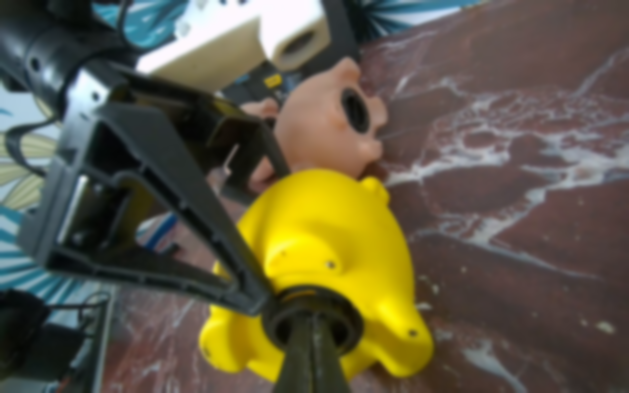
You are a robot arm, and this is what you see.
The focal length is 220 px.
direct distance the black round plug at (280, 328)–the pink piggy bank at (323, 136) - 14 centimetres
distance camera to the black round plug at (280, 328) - 9 centimetres
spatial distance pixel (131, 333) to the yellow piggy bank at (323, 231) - 40 centimetres
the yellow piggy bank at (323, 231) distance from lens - 9 centimetres
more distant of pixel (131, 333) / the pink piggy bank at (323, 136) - Pixel (131, 333)
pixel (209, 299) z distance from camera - 9 centimetres
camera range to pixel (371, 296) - 9 centimetres
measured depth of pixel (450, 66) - 27 centimetres
